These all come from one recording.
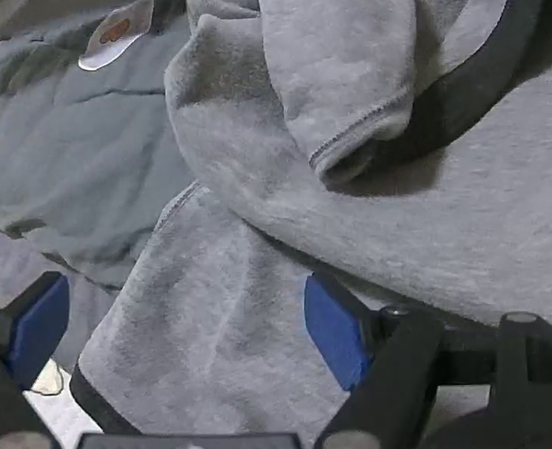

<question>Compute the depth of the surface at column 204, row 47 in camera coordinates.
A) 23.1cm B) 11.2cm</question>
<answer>A</answer>
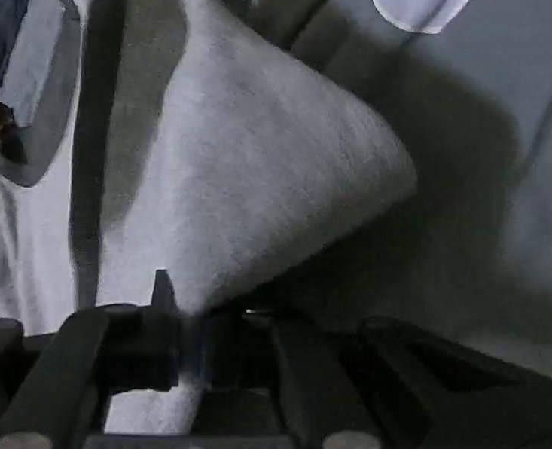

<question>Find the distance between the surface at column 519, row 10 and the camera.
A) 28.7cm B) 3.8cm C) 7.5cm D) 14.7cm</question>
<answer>D</answer>
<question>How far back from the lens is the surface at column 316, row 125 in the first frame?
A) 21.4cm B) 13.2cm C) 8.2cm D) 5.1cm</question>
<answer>A</answer>
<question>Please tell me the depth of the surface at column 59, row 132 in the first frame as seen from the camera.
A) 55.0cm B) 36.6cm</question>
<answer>B</answer>
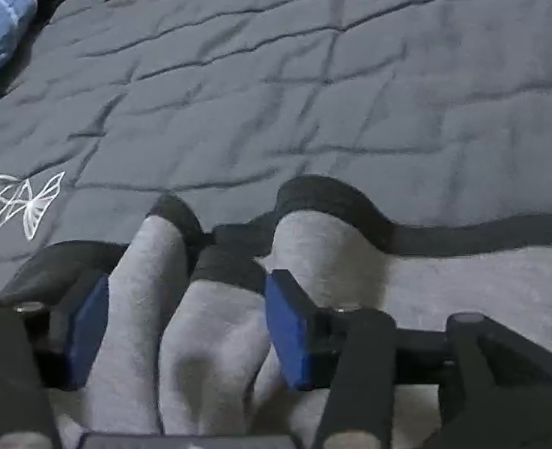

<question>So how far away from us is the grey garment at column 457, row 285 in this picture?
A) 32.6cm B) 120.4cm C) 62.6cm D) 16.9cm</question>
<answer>D</answer>
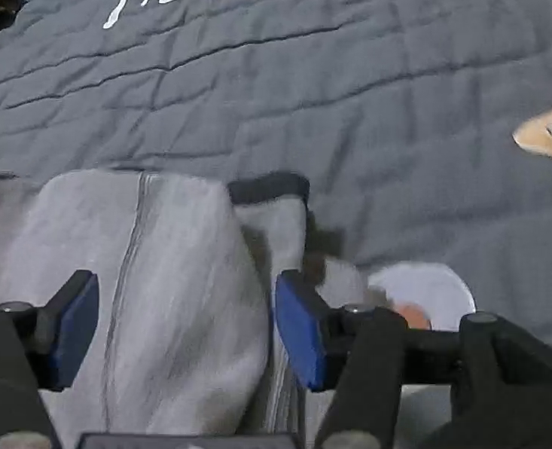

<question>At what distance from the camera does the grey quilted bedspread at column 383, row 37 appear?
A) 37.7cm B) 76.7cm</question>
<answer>A</answer>
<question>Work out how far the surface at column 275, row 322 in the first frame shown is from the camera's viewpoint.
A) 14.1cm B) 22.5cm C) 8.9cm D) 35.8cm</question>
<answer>B</answer>
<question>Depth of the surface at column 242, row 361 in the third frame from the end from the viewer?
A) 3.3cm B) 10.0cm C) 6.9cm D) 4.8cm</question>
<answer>B</answer>
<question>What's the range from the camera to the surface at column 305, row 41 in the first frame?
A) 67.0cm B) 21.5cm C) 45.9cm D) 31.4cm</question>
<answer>B</answer>
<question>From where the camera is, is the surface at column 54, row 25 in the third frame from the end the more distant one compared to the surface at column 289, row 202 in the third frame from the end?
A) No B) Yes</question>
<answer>B</answer>
